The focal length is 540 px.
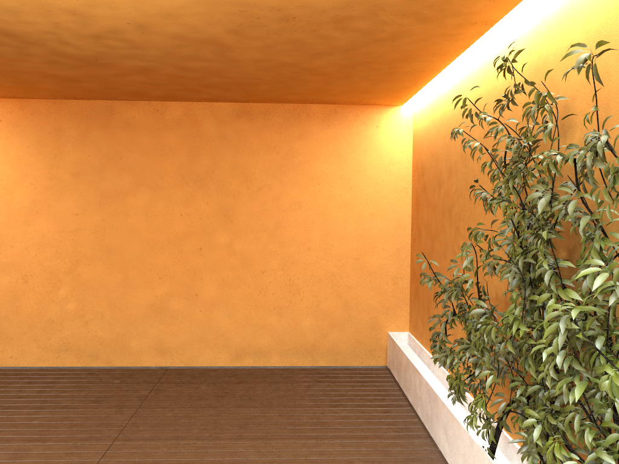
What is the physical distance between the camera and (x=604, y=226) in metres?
2.41

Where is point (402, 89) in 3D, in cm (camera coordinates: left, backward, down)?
(-91, -526, -140)

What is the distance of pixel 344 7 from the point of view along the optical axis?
3.11 metres

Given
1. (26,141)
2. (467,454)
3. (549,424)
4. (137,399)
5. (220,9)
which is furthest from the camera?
(26,141)

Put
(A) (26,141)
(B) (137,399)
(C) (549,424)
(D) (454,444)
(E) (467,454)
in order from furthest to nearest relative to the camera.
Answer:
(A) (26,141)
(B) (137,399)
(D) (454,444)
(E) (467,454)
(C) (549,424)

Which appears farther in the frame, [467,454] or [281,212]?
[281,212]

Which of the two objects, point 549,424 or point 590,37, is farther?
point 590,37

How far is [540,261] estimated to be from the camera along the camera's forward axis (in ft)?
6.60

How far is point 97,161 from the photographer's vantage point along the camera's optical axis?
19.6ft

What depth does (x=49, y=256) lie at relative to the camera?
19.7ft

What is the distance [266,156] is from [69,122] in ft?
7.24

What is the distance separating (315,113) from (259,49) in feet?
7.00

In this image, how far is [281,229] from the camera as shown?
241 inches

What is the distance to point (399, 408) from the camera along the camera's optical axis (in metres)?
4.90

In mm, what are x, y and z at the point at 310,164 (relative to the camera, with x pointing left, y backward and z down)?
(-10, -6084, -772)

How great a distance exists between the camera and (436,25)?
11.2ft

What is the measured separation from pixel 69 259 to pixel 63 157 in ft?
3.73

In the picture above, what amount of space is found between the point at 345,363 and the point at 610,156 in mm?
4367

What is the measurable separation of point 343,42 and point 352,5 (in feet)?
2.28

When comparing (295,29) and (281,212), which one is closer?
(295,29)

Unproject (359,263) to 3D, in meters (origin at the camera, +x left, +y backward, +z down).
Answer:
(-0.57, -6.16, 0.36)

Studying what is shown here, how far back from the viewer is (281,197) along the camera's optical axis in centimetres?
609

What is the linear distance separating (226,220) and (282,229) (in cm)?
64
